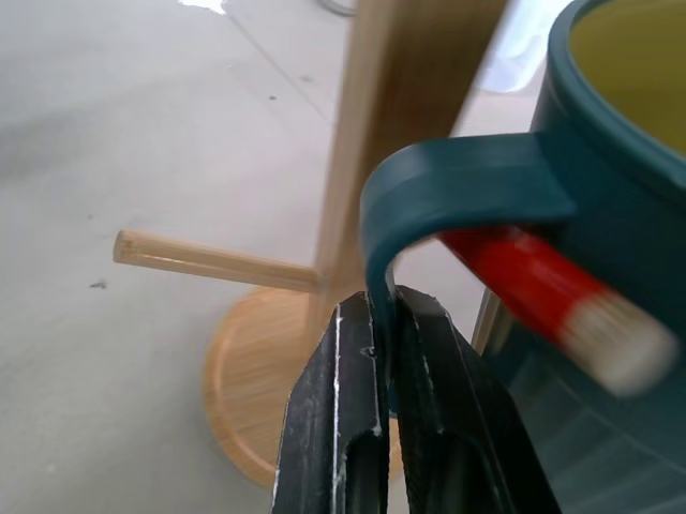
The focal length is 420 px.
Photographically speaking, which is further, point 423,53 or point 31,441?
point 31,441

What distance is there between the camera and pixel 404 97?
9.7 centimetres

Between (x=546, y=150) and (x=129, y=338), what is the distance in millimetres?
225

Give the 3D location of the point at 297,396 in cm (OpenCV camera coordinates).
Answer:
(-0.6, 2.2, 6.7)

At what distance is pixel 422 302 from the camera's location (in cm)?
8.3

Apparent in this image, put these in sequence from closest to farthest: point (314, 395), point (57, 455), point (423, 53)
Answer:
point (314, 395), point (423, 53), point (57, 455)

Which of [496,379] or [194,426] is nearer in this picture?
[496,379]

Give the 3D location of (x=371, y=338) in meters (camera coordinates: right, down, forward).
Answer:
(0.006, 0.014, 0.073)

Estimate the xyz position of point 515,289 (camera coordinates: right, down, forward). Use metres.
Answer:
(0.027, 0.005, 0.064)

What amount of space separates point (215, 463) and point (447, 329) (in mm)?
173

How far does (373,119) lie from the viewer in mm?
101

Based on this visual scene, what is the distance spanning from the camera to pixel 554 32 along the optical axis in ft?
0.22

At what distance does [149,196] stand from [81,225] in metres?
0.04

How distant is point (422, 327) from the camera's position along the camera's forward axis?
0.07m

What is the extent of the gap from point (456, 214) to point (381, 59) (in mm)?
47

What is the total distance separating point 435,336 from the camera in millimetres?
73

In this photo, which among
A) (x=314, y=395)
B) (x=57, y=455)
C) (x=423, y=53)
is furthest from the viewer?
(x=57, y=455)

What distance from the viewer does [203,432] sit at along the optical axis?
210mm

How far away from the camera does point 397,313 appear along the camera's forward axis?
0.08 m

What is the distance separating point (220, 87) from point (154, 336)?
0.23 m

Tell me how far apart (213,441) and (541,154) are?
20.2 centimetres

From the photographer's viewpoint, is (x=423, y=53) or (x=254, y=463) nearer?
(x=423, y=53)

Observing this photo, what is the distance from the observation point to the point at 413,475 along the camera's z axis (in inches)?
2.56
